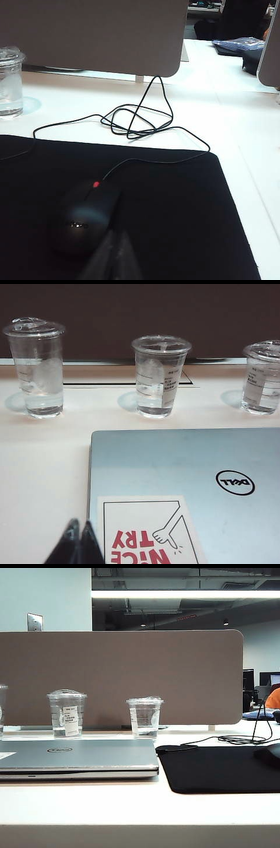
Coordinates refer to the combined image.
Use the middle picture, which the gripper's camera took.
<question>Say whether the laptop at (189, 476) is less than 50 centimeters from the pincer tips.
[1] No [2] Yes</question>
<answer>[2] Yes</answer>
